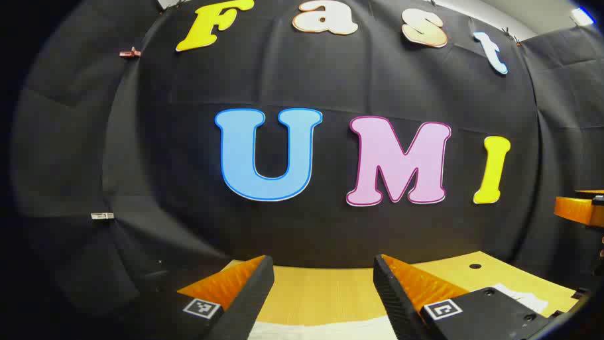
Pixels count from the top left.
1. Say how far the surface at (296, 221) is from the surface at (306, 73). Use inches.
I get 20.8in.
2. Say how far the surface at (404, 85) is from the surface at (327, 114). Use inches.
I get 10.4in.
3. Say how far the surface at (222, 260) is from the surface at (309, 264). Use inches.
I get 13.7in.
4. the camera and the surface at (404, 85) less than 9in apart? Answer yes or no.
No.
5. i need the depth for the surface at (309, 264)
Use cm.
It's 70.7cm away.
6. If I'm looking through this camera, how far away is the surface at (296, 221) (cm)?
It's about 66.8cm away.
